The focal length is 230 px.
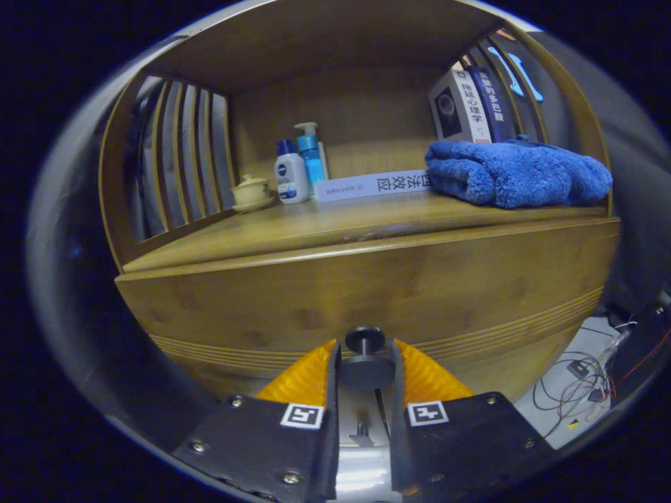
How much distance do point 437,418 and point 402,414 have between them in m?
0.014

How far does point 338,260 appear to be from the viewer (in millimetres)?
126

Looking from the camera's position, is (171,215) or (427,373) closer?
(427,373)

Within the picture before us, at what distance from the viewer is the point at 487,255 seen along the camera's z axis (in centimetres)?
11.8

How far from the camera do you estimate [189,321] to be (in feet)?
0.505

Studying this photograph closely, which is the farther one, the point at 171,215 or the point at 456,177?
the point at 171,215

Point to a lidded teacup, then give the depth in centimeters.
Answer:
[250,192], 39.0 centimeters

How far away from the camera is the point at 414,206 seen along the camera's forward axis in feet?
0.581

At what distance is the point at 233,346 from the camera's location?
15.7 cm

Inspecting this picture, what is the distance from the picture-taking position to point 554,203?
0.116m

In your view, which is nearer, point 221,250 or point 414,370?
point 414,370

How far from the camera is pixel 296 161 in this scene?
36.6 centimetres

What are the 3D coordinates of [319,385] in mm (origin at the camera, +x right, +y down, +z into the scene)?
(-10, 70, 88)

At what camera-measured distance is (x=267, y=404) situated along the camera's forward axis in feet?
0.212

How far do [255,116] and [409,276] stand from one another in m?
0.537

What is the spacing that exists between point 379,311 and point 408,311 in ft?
0.062

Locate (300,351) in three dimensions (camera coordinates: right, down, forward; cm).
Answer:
(-2.7, 8.2, 15.1)

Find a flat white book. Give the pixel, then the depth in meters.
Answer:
(374,185), 0.304 meters

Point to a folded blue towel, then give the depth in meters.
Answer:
(517,172), 0.114 meters

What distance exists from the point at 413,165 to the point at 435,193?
234mm

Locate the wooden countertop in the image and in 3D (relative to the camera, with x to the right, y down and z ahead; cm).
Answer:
[305, 234], at (-1.9, -1.2, 14.1)
